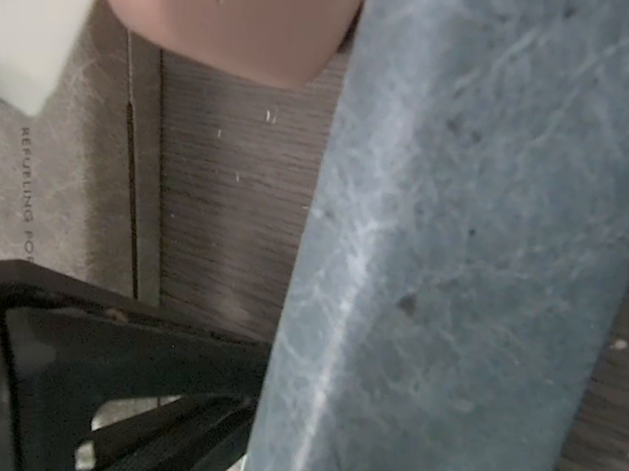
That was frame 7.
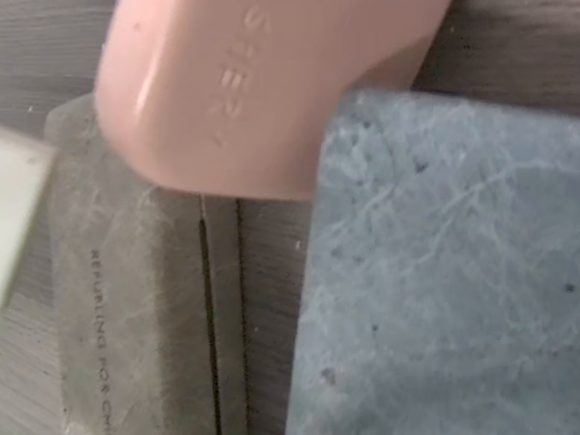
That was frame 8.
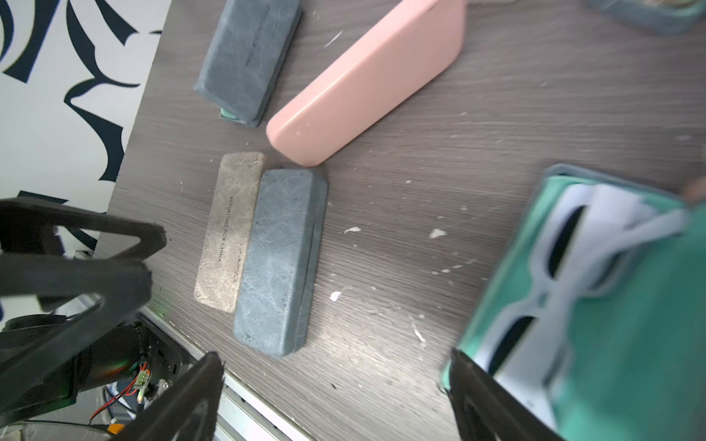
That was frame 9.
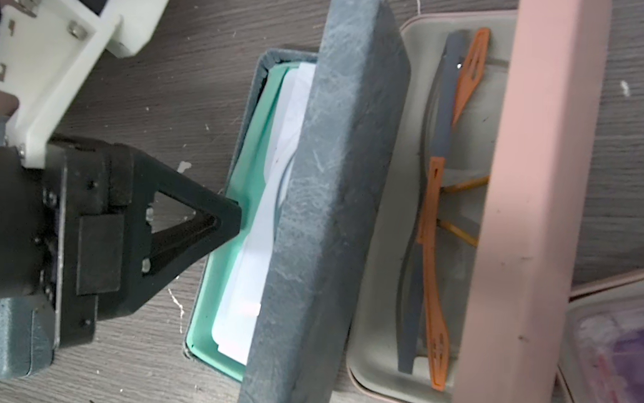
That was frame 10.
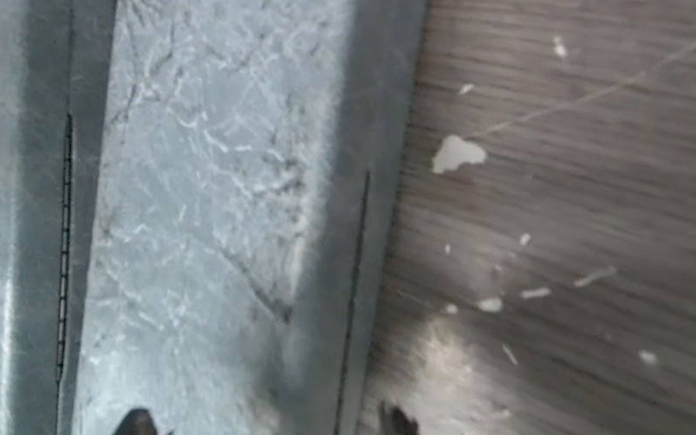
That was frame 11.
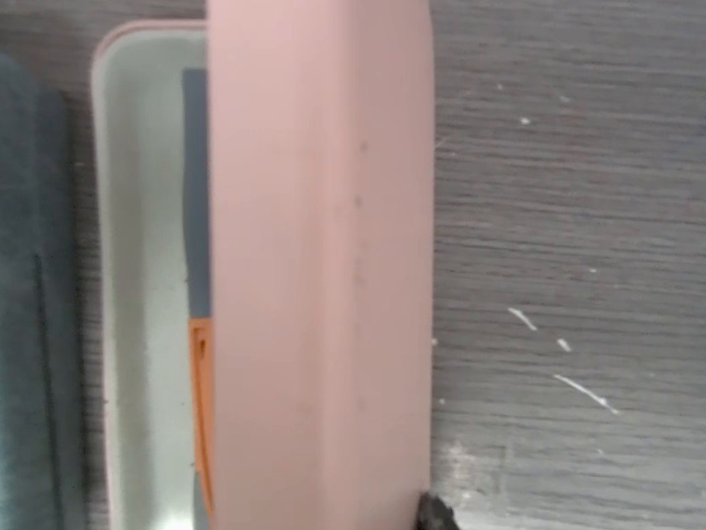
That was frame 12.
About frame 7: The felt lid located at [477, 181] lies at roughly 7.5 cm from the camera.
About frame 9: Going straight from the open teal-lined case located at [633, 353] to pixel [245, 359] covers 30.2 cm.
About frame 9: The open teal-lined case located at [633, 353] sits 12.2 cm from the camera.
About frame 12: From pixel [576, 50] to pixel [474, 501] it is 11.6 cm.
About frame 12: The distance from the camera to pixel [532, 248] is 12.2 cm.
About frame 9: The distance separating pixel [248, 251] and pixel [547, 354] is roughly 23.5 cm.
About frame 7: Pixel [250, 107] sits 17.9 cm from the camera.
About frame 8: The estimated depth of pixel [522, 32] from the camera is 13.8 cm.
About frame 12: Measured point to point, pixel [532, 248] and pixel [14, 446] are 12.6 cm apart.
